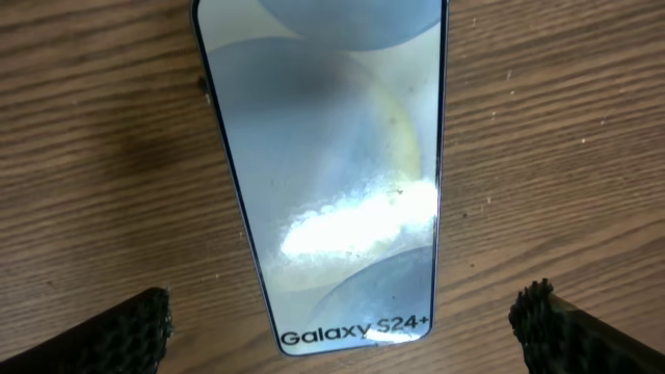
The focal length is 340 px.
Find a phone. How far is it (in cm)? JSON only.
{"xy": [324, 67], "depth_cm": 10.4}
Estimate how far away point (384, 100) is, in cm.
11.1
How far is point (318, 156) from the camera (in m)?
0.118
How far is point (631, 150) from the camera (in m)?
0.138
